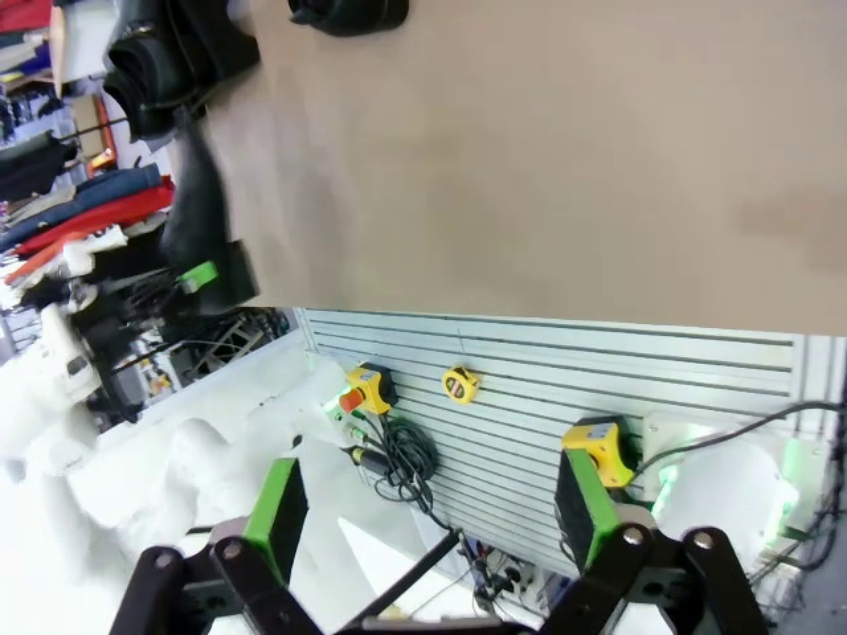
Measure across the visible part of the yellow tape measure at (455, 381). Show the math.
True size ≈ 5.9 cm
Edge pixels: (444, 374), (474, 394)
Size in pixels = √((474 - 444)² + (394 - 374)²) = 36 px
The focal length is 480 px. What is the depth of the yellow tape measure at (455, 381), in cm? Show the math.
Depth = focal length · true size / size in pixels = 480 · 5.9 / 36 = 78.7 cm
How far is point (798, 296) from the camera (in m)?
0.26
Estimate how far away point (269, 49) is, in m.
0.53
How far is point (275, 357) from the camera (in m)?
2.15
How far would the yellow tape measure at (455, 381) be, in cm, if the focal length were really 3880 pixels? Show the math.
Depth = focal length · true size / size in pixels = 3880 · 5.9 / 36 = 635.9 cm
